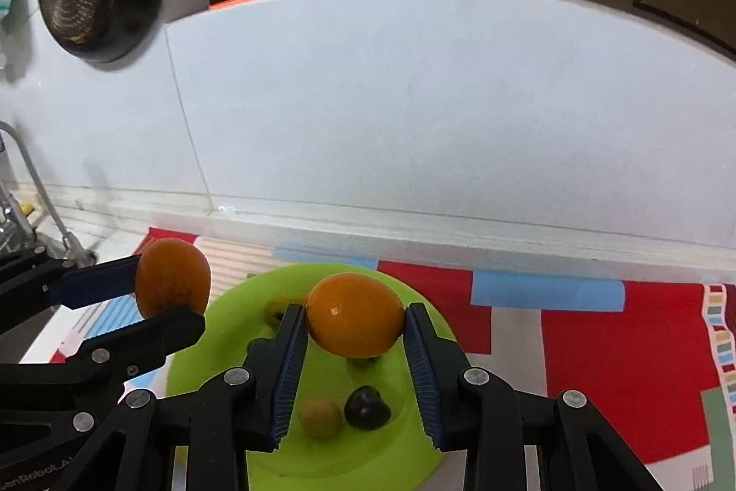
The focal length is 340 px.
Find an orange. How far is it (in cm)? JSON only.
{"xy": [354, 315], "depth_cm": 10.9}
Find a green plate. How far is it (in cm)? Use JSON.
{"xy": [345, 477], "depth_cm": 16.4}
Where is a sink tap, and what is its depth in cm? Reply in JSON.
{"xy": [76, 251], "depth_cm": 34.8}
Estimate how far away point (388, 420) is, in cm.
19.7
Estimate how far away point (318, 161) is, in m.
0.283
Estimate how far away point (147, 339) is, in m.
0.103
